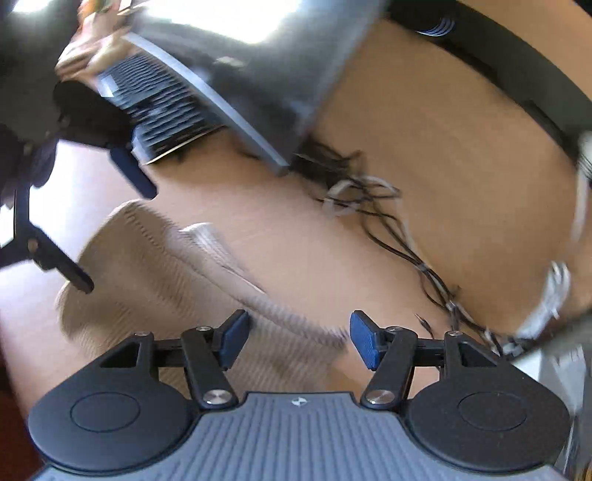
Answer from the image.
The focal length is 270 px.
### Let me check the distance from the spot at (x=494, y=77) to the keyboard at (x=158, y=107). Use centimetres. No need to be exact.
49

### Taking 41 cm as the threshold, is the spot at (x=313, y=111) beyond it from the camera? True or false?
False.

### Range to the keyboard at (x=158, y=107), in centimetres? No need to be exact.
36

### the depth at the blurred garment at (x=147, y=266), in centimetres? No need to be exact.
14

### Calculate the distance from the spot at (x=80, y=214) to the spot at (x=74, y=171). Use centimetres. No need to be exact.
9

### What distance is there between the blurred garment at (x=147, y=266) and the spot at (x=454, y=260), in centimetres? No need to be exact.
40

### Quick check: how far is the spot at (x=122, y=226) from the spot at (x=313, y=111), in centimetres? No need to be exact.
19

